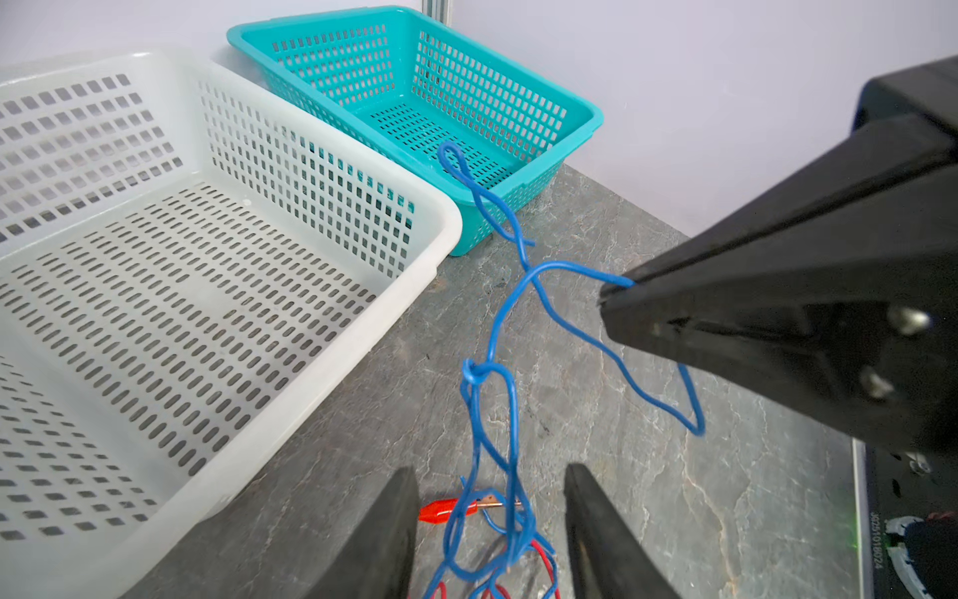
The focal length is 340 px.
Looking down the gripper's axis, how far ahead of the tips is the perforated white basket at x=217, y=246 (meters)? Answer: 0.24 m.
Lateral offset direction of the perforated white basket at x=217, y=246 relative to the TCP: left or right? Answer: Left.
